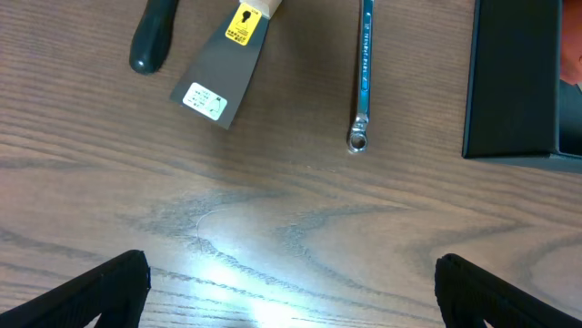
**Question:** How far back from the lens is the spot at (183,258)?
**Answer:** 22.8 centimetres

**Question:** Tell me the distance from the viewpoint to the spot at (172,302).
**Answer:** 22.6 centimetres

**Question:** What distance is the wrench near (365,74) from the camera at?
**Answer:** 23.6 centimetres

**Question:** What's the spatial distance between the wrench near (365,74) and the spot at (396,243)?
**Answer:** 14.2 centimetres

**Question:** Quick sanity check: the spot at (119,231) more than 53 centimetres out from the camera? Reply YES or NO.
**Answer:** NO

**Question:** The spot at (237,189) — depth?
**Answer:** 23.3 centimetres

